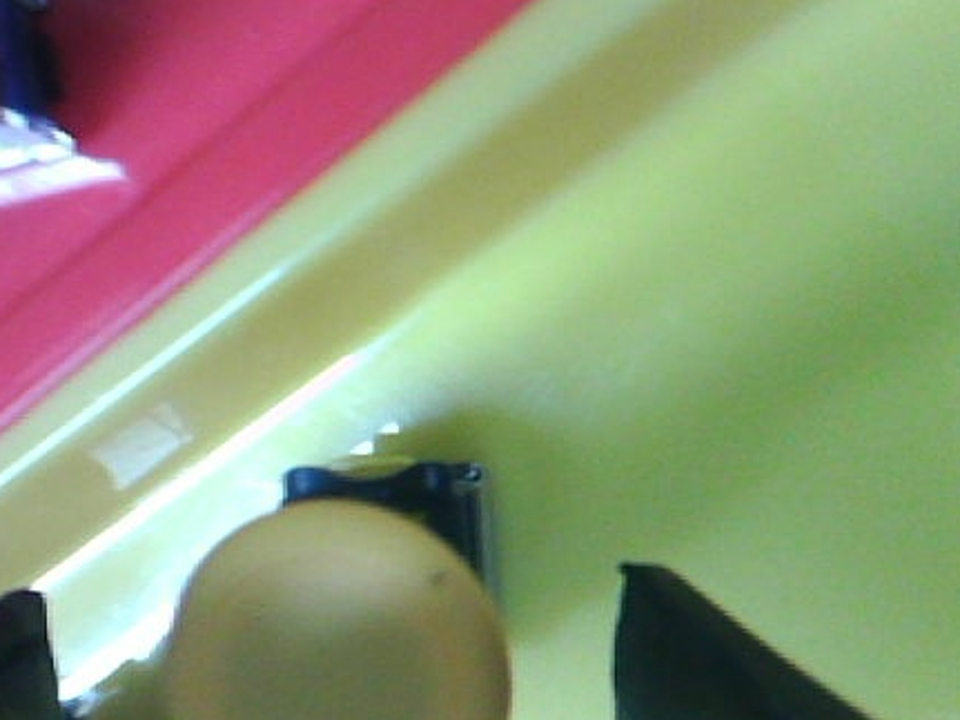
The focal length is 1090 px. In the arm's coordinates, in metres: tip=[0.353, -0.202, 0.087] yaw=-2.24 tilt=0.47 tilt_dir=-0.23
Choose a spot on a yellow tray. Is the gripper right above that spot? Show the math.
Yellow tray: pixel (691, 261)
Where the gripper would land: (352, 665)
Offset right in the image ≈ 0.044 m
Offset up in the image ≈ 0.051 m
Image right, in the arm's axes = (cos(yaw), sin(yaw)) = (cos(-2.24), sin(-2.24)) = (-0.620, -0.784)
Image up, in the arm's axes = (-sin(yaw), cos(yaw)) = (0.784, -0.620)
Move = offset right * image right + offset up * image up = 0.044 * (-0.620, -0.784) + 0.051 * (0.784, -0.620) = (0.013, -0.066) m
New position = tip + move = (0.353, -0.202) + (0.013, -0.066) = (0.366, -0.268) m
Length of the move = sqrt(0.013^2 + (-0.066)^2) = 0.067 m
Lined up (within 0.02 m)? 0.067 >= 0.02, so no
